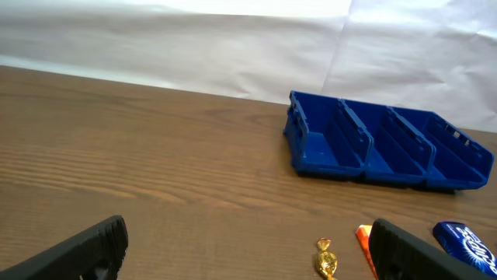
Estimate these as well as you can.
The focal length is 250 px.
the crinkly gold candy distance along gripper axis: 0.13 meters
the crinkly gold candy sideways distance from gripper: 0.09 meters to the right
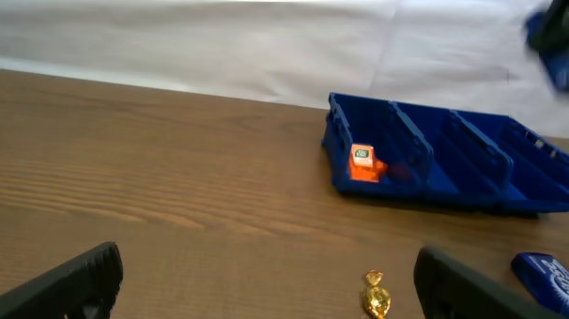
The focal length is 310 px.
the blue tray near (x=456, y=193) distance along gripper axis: 0.26 meters
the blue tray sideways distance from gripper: 0.23 meters to the right
